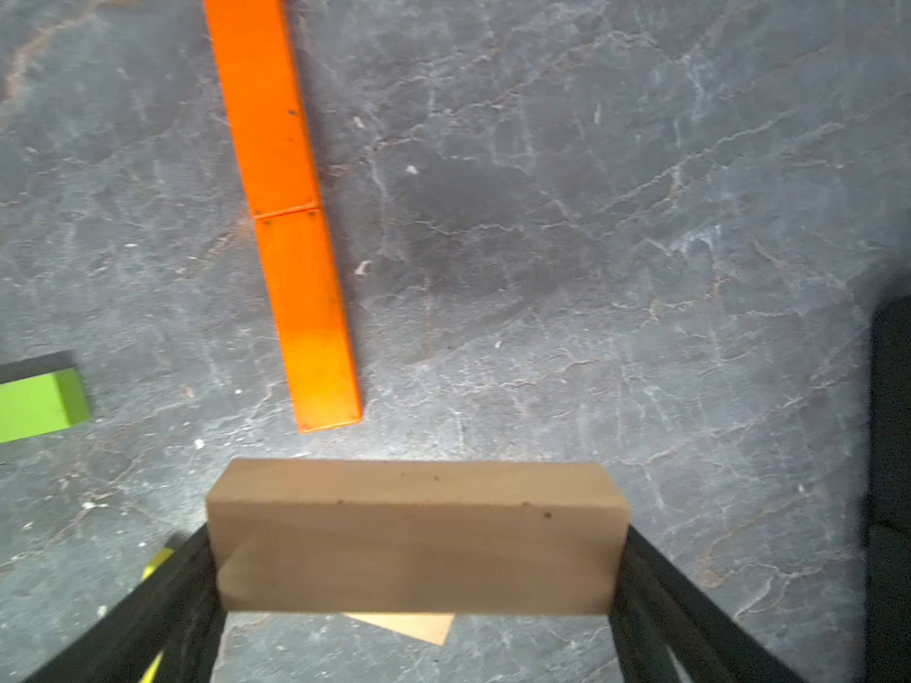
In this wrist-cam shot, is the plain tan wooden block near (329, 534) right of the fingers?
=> no
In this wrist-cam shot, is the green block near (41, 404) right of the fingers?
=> no
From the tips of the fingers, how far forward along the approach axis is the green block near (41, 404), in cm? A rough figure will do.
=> 8 centimeters
